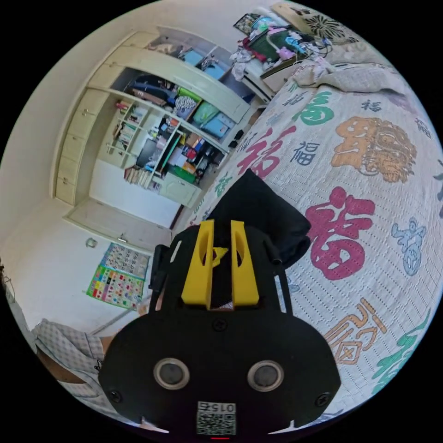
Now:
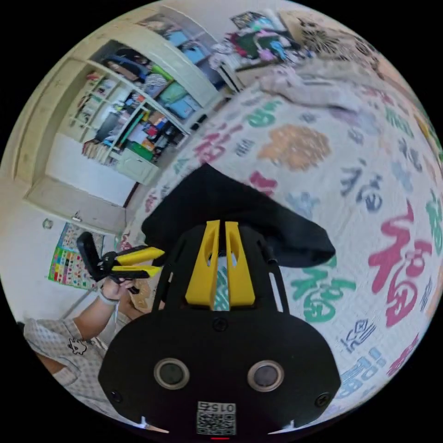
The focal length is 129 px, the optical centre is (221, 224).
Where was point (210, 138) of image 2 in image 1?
[255, 149]
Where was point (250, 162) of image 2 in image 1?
[321, 171]
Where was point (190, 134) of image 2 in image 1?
[229, 152]
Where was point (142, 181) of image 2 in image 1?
[187, 203]
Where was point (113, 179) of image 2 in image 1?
[158, 202]
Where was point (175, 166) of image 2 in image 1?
[217, 187]
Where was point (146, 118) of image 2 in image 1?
[184, 141]
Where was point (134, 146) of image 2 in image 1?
[176, 170]
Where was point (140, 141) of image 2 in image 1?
[181, 164]
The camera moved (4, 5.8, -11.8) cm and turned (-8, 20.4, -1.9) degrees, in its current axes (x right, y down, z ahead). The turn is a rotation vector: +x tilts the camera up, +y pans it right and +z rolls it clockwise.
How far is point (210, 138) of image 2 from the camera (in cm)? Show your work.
Match in image 1: (255, 149)
Lens distortion: too large to triangulate
Depth by eye ≈ 52.9 cm
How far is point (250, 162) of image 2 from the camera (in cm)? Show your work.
Match in image 1: (321, 171)
Lens distortion: too large to triangulate
Depth by eye ≈ 35.6 cm
